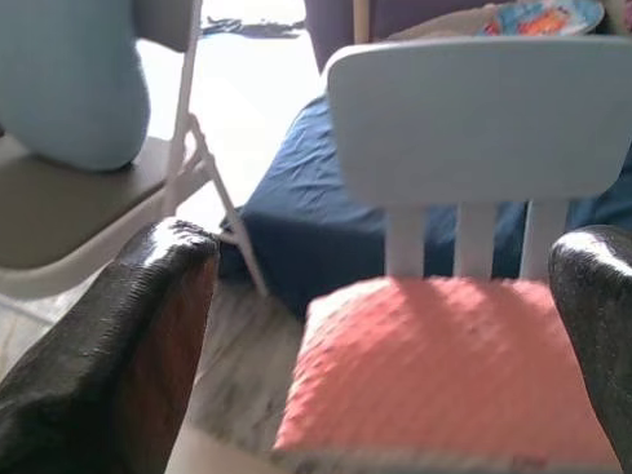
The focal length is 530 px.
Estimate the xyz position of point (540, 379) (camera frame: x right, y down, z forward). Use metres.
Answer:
(0.234, 0.148, 0.535)

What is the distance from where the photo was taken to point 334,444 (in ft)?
1.741

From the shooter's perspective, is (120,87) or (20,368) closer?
(20,368)

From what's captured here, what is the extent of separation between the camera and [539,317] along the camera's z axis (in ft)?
1.940

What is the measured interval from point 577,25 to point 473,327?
118.6 centimetres

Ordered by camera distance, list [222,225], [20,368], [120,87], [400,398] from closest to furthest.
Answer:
[20,368] < [400,398] < [120,87] < [222,225]

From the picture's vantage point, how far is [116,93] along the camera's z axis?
2.530 ft

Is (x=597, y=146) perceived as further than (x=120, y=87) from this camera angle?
No

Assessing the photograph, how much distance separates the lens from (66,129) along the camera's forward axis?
0.805m

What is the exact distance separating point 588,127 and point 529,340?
251 mm

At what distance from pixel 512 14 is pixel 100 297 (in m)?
1.808

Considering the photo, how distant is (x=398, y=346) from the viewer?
57.5 cm

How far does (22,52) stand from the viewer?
0.787 meters

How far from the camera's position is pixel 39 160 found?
874mm

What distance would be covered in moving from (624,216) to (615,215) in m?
0.015

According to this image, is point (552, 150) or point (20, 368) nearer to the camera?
point (20, 368)

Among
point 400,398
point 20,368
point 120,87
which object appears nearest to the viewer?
point 20,368

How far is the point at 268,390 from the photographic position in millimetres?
961

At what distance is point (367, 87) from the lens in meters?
0.561

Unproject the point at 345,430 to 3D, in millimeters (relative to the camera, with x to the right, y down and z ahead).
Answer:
(31, 196, 535)

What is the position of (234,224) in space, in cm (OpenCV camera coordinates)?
(-14.4, -2.4, 95.1)

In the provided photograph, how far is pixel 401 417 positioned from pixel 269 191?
59.6cm

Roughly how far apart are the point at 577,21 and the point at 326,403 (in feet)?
4.444
